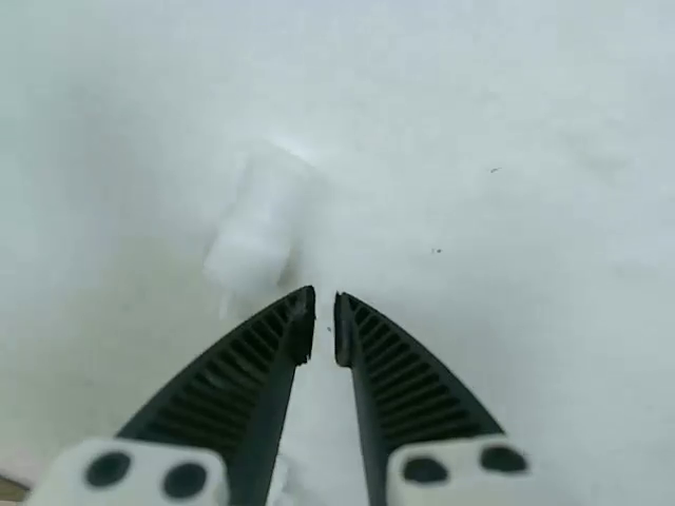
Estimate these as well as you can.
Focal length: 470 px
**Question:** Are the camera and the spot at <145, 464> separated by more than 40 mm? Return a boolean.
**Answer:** True

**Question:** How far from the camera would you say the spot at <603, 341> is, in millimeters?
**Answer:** 174 mm or so.

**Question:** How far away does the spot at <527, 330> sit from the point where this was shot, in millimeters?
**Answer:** Roughly 175 mm.

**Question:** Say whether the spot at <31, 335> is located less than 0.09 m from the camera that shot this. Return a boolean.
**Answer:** False

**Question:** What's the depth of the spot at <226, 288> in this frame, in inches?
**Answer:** 7.1 in, roughly.

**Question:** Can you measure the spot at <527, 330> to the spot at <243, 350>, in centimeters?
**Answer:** My estimate is 11.1 cm.

